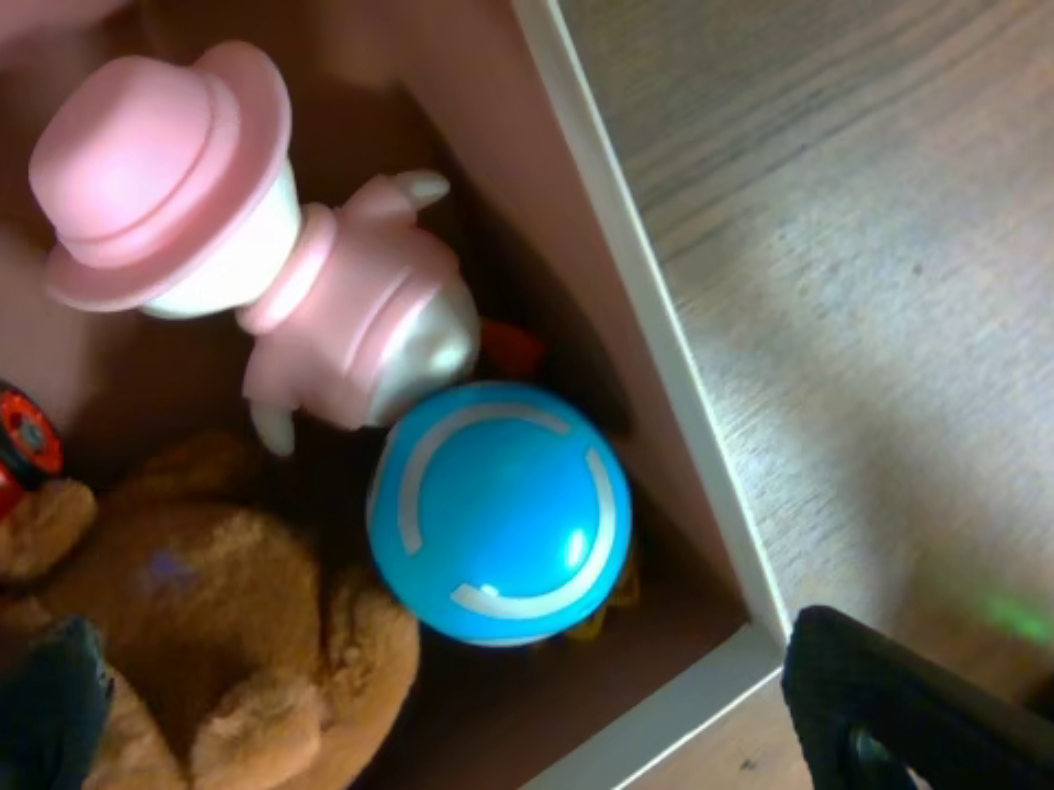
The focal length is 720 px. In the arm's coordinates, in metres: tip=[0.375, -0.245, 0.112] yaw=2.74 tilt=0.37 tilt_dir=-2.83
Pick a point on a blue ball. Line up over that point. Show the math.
Blue ball: pixel (501, 494)
Where the gripper would land: (369, 499)
Offset right in the image ≈ 0.023 m
Offset up in the image ≈ 0.005 m
Image right, in the arm's axes = (cos(yaw), sin(yaw)) = (cos(2.74), sin(2.74)) = (-0.920, 0.391)
Image up, in the arm's axes = (-sin(yaw), cos(yaw)) = (-0.391, -0.920)
Move = offset right · image right + offset up · image up = 0.023 · (-0.920, 0.391) + 0.005 · (-0.391, -0.920) = (-0.023, 0.004) m
Goal = tip + move = (0.375, -0.245) + (-0.023, 0.004) = (0.352, -0.241) m
Length of the move = √((-0.023)² + 0.004²) = 0.023 m
Lined up before moving (within 0.02 m)? 0.023 ≥ 0.02, so no
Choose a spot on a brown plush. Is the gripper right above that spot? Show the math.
Brown plush: pixel (258, 648)
Where the gripper would land: (369, 499)
Offset right in the image ≈ -0.025 m
Offset up in the image ≈ -0.026 m
Image right, in the arm's axes = (cos(yaw), sin(yaw)) = (cos(2.74), sin(2.74)) = (-0.920, 0.391)
Image up, in the arm's axes = (-sin(yaw), cos(yaw)) = (-0.391, -0.920)
Move = offset right · image right + offset up · image up = -0.025 · (-0.920, 0.391) + (-0.026) · (-0.391, -0.920) = (0.033, 0.014) m
Goal = tip + move = (0.375, -0.245) + (0.033, 0.014) = (0.408, -0.231) m
Length of the move = √(0.033² + 0.014²) = 0.036 m
Lined up (within 0.02 m)? 0.036 ≥ 0.02, so no
